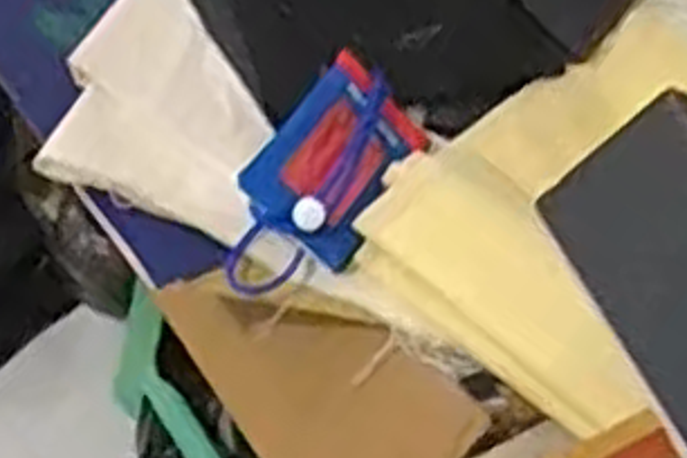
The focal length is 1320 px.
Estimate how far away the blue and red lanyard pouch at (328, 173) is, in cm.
74.0
